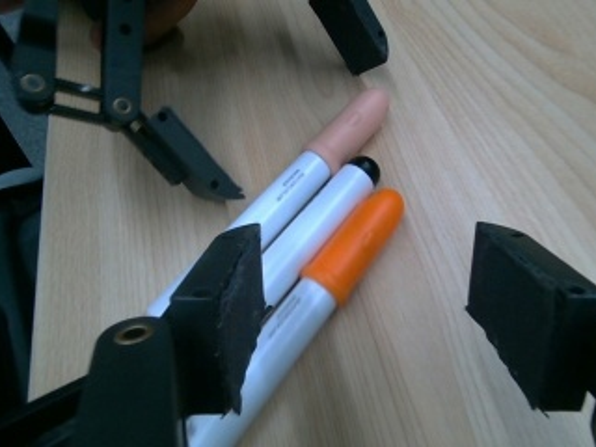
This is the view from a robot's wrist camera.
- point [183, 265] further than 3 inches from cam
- yes
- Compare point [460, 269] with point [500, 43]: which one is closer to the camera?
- point [460, 269]
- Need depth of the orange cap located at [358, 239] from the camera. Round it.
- approximately 5 inches
